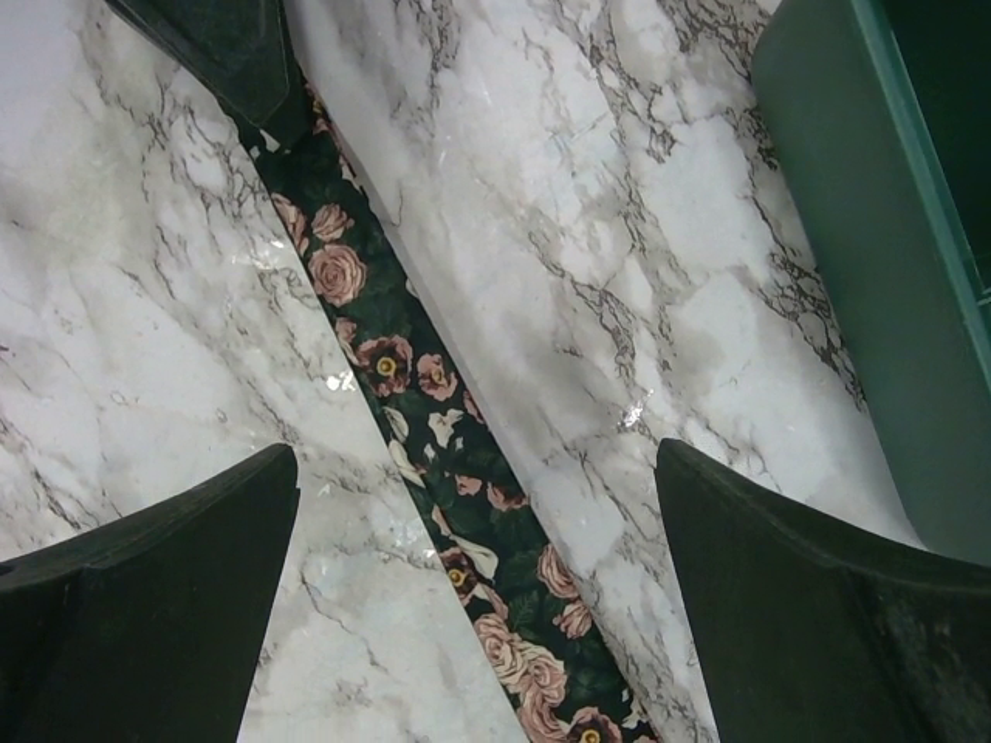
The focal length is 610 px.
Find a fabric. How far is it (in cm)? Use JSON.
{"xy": [555, 669], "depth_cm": 24.2}
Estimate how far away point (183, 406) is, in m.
0.246
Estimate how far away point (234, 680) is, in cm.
11.2
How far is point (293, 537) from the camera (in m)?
0.247
